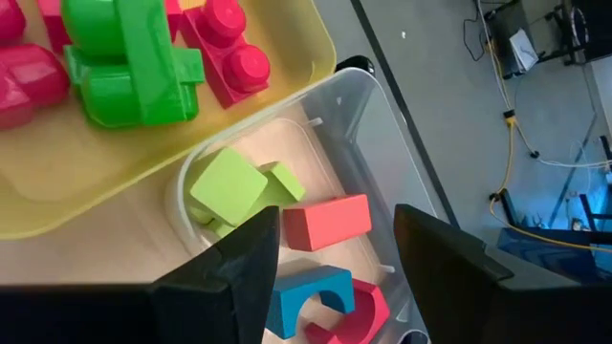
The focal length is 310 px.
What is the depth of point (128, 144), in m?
0.180
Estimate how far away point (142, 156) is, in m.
0.184
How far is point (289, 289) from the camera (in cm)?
19.8
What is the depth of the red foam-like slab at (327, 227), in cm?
21.4
